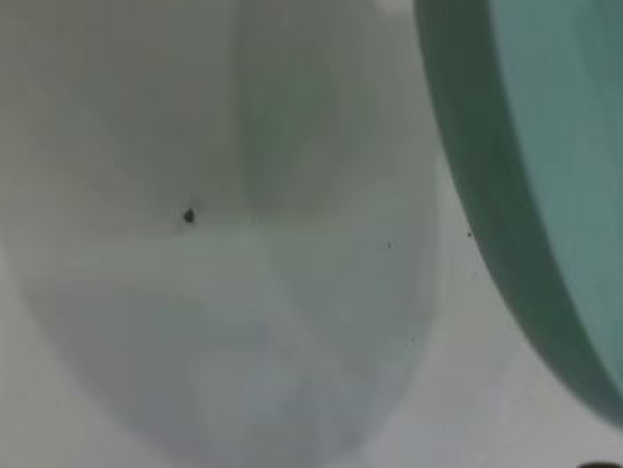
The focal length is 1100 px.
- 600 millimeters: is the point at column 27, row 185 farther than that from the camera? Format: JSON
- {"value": false}
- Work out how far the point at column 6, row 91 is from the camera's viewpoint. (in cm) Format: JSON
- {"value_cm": 29.6}
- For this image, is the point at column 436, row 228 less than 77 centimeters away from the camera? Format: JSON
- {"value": true}
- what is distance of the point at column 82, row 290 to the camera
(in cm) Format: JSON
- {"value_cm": 30.0}
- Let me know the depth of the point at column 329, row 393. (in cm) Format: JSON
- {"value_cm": 36.3}
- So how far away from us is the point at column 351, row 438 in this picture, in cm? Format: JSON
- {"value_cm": 36.7}
